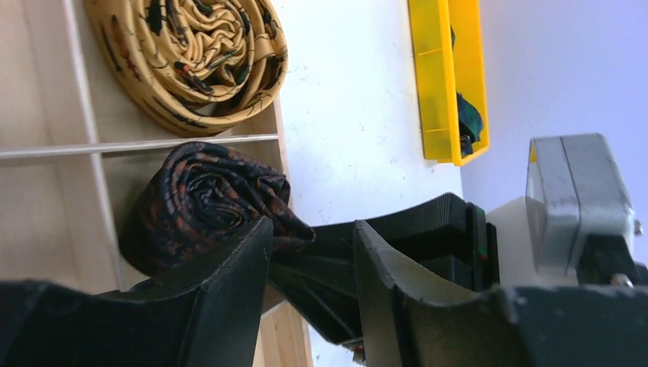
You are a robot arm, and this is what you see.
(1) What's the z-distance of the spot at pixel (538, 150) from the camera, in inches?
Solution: Roughly 5in from the viewpoint.
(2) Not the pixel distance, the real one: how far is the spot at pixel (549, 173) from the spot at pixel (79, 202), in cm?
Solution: roughly 19cm
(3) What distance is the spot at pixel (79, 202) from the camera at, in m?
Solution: That's 0.15m.
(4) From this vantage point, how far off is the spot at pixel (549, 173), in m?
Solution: The depth is 0.12m.
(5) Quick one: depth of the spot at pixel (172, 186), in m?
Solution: Around 0.14m.
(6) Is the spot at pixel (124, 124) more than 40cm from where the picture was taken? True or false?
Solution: false
